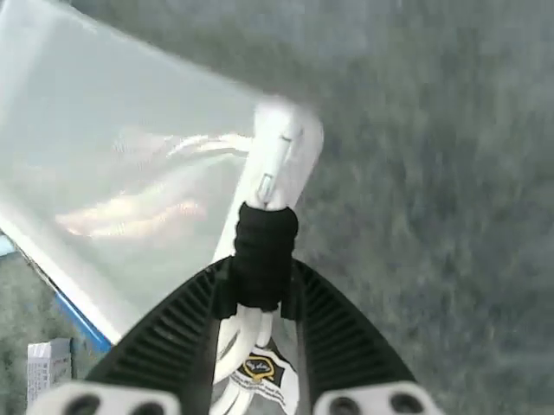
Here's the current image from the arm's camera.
Operator: Pixel (344,216) vs the pouch @ (131,165): is the first one nearer the camera?
Robot: yes
Operator: Is pixel (383,179) out past 6 inches from the camera?
Robot: yes
Operator: How far off is pixel (54,322) from whoever took this picture in inches? Number only.
Robot: 9.3
Operator: Determine whether pixel (388,229) is positioned farther from the camera than pixel (114,17).
Robot: no
Operator: Tell me if pixel (54,42) is beyond 20 inches from the camera.
Robot: no
Operator: If I'm looking through this camera, how far away is pixel (13,155) in inches? Number only.
Robot: 10.4
Operator: What is the direct line distance between pixel (114,17) and pixel (344,216) in inches? Number only.
Robot: 8.1
